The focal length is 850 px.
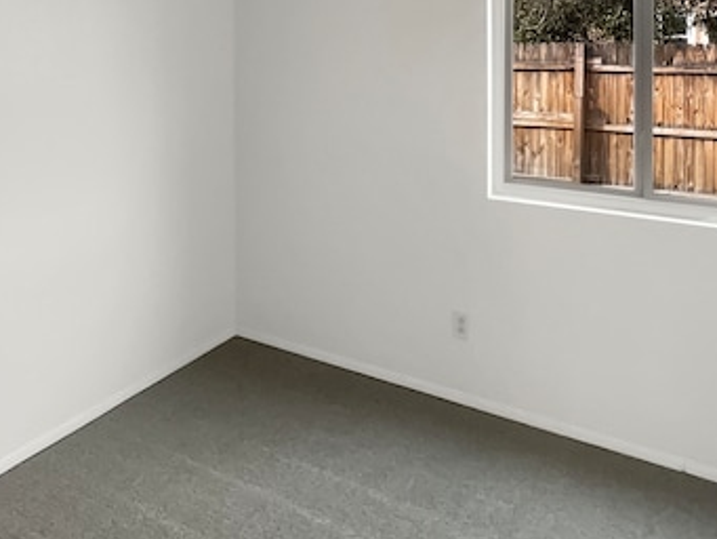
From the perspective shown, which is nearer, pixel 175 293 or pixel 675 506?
pixel 675 506

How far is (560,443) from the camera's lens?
3.34 m

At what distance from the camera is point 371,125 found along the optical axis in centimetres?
365

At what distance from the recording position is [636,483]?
3070mm

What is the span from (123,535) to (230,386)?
1151 mm

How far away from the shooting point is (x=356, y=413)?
11.5 feet

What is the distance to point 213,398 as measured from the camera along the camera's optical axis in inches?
141

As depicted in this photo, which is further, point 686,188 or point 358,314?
point 358,314

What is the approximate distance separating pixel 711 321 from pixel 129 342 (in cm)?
221

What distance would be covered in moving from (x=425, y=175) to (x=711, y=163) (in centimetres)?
105

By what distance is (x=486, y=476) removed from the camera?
121 inches

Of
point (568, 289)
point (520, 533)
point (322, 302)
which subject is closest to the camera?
point (520, 533)

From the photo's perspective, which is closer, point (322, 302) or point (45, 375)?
point (45, 375)

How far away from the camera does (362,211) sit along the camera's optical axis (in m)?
3.75

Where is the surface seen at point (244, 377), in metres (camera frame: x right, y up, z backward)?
(-0.51, -0.48, -3.80)

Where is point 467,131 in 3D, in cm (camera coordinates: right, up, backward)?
(43, 55, -341)

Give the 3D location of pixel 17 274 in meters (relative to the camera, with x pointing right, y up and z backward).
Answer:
(-1.20, -0.02, -2.93)

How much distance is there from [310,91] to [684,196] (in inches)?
62.7

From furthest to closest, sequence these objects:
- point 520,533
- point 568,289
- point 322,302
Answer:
point 322,302
point 568,289
point 520,533

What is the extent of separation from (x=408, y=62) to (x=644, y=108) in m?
0.92

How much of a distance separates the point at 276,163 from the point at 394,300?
85 centimetres

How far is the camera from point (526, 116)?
348 cm

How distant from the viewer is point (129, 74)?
3331 mm
